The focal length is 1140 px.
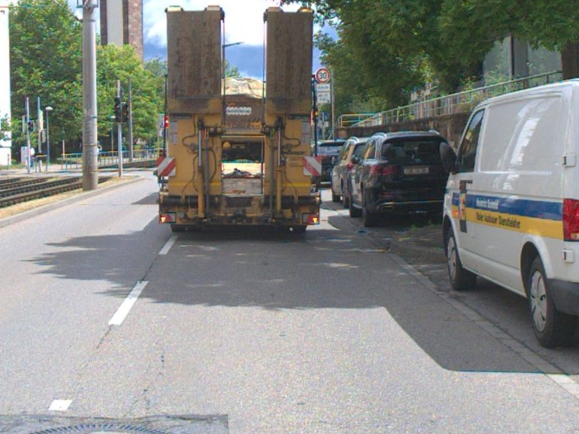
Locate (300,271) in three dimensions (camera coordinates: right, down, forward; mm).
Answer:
(123, 628, 13980)

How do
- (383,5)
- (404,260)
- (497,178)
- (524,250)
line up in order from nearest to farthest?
(524,250) → (497,178) → (383,5) → (404,260)

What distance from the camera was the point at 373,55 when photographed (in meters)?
17.0

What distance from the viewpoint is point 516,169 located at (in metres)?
9.65

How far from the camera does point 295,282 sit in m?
12.9

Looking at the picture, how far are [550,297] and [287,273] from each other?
5332 mm

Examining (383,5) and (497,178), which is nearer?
(497,178)

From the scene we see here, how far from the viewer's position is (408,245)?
52.1ft

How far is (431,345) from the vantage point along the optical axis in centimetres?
883

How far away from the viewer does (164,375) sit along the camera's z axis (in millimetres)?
7635

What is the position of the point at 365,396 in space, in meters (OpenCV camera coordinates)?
(0.47, 1.06, 7.19)

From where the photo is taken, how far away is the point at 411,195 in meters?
20.0

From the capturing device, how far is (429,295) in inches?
458

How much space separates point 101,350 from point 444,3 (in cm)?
747

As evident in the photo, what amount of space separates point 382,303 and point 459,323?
1.38 meters

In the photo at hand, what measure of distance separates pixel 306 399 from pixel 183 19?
1084 cm

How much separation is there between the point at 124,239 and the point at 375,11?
5.92 metres

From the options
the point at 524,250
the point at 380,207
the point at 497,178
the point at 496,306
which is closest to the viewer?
the point at 524,250

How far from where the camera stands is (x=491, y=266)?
1071 cm

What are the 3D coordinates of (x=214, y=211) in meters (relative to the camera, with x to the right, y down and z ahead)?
(-1.16, -0.08, 17.47)

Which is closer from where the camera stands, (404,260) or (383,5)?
(383,5)

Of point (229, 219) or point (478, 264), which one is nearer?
point (478, 264)

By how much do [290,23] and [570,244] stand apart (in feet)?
31.8
